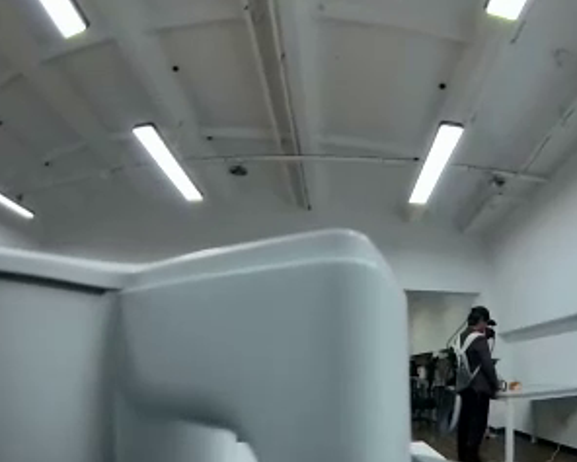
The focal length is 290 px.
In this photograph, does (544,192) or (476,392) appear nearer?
(476,392)

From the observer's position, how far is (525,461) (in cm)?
148.7

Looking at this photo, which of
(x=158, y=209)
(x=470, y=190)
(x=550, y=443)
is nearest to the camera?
(x=550, y=443)

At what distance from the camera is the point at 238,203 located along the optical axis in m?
4.387

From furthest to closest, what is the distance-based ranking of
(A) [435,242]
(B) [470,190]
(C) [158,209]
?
(C) [158,209] > (A) [435,242] > (B) [470,190]

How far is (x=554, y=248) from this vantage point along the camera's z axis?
2145mm

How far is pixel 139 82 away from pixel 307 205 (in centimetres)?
242.2

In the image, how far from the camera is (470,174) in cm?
294.4

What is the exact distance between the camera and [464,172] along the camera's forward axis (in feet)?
9.698

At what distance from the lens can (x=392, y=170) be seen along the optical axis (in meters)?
3.305

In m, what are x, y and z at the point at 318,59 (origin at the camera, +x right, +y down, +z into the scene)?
(0.181, -1.385, 2.350)

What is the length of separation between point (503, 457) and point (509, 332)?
5.233ft

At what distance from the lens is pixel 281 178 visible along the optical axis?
391.4 cm

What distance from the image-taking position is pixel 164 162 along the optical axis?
2727 millimetres

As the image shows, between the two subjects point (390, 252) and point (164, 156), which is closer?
point (164, 156)

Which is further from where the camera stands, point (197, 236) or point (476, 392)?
point (197, 236)

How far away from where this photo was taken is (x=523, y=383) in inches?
92.99

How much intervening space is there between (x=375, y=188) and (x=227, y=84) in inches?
79.32

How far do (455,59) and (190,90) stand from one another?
231.9 cm

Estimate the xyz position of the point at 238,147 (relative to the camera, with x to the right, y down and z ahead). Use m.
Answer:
(-0.581, -0.965, 3.577)

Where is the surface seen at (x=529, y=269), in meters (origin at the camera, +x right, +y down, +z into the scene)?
(2.606, 0.294, 2.533)

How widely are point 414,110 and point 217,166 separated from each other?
7.623ft

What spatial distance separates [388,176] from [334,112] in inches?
41.66
